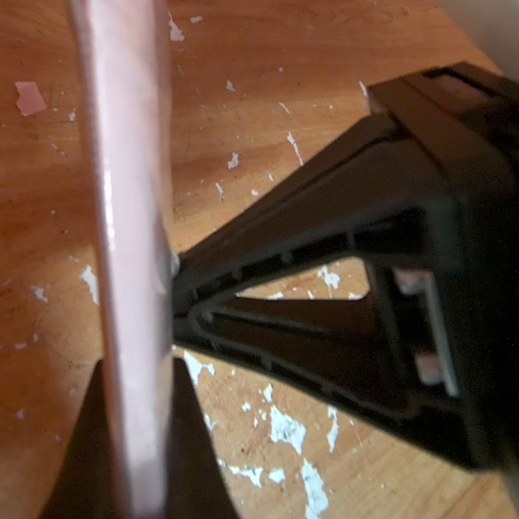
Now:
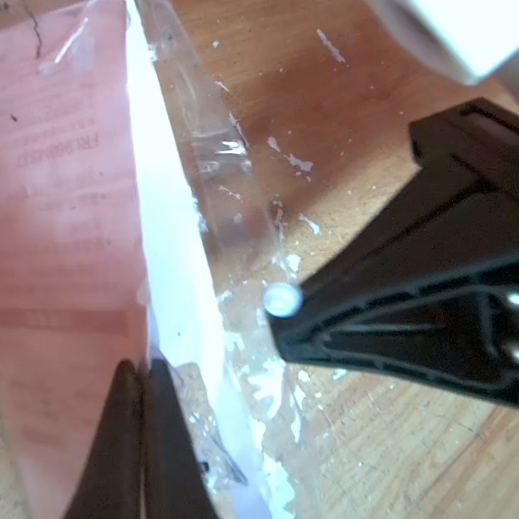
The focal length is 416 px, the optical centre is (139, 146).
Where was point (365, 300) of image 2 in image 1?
moved
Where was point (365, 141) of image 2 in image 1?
hidden
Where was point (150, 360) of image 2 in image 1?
moved
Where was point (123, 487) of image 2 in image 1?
on the gripper
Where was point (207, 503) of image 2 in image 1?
on the gripper
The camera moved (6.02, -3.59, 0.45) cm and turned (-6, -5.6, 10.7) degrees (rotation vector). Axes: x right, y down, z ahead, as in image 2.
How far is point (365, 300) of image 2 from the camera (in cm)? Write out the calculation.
Same point in image 1: it moved, so can't triangulate
Depth ≈ 13.2 cm
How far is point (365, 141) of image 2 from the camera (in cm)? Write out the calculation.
Same point in image 1: hidden, so can't triangulate
Depth ≈ 27.2 cm
